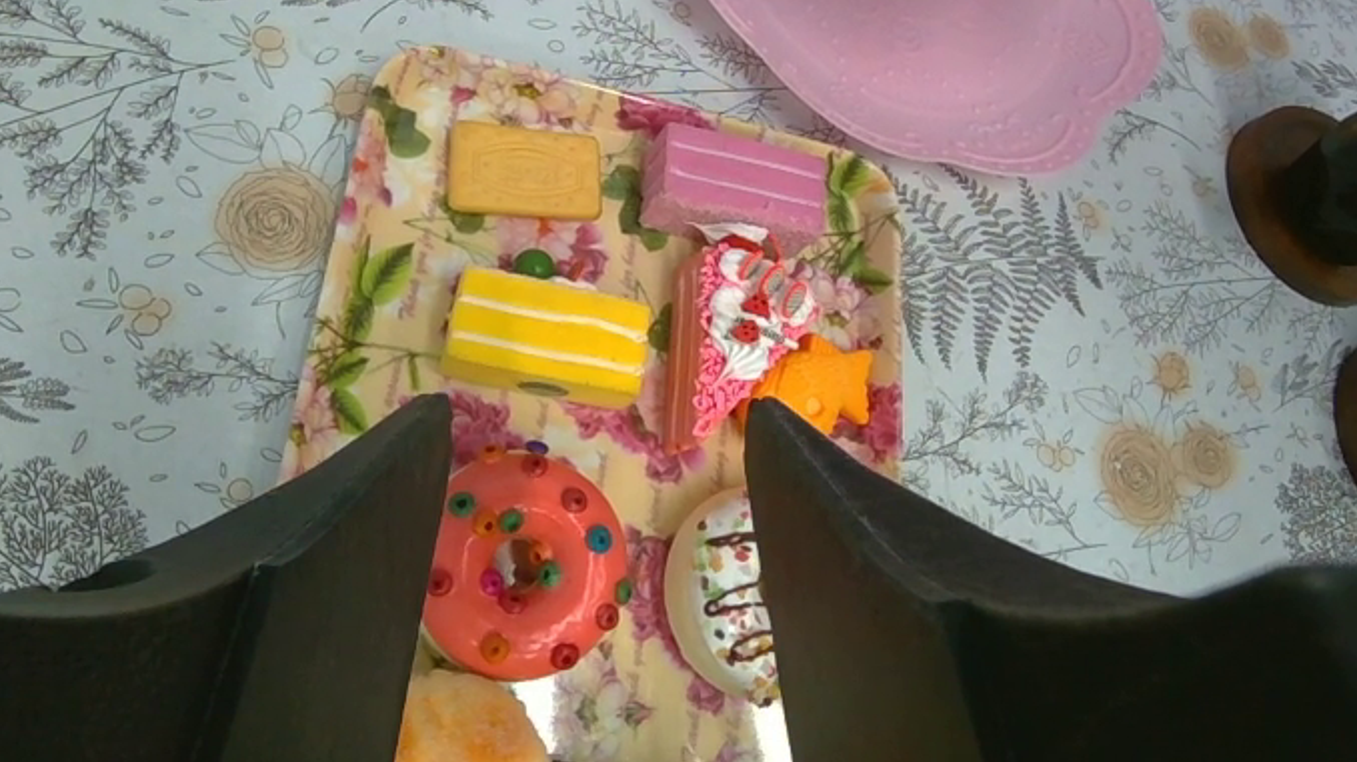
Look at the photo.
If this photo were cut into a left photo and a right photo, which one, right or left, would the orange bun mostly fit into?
left
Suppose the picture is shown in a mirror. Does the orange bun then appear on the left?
no
